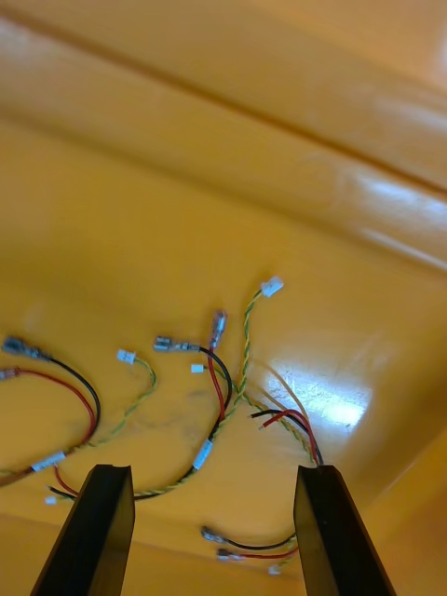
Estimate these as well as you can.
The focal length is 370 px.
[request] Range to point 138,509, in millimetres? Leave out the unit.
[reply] 240
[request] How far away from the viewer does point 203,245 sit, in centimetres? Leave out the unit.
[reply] 15.0
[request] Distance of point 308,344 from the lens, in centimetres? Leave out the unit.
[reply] 17.4
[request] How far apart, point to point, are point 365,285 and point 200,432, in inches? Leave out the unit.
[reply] 4.6
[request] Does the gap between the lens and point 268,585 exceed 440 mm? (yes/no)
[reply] no
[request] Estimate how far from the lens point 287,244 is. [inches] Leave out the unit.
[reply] 5.9
